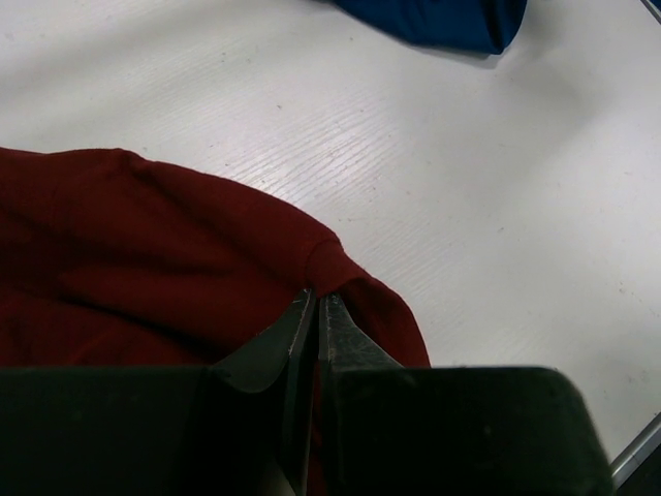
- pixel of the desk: (465, 186)
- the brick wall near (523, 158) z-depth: No brick wall visible
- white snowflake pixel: No white snowflake in this image
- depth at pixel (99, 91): 285 millimetres
